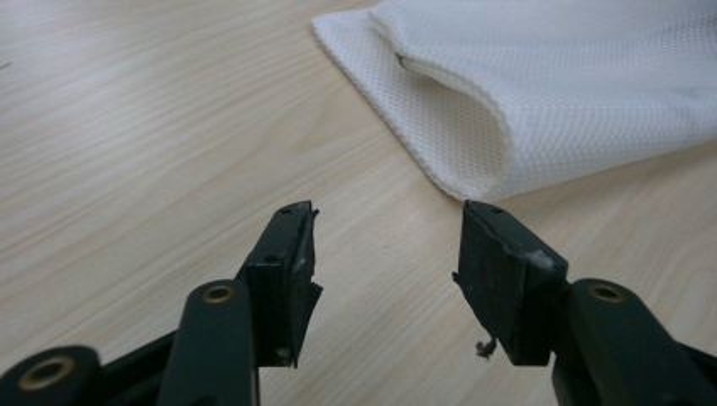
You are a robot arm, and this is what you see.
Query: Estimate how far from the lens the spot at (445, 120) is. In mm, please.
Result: Approximately 210 millimeters.
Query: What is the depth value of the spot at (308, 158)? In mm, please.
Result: Approximately 189 millimeters.
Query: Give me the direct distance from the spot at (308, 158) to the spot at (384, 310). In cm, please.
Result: Approximately 8.6 centimeters.
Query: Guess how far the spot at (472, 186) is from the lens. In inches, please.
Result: Approximately 7.2 inches.
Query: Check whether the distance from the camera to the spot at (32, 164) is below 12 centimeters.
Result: No.
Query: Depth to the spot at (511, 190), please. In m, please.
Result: Approximately 0.179 meters.
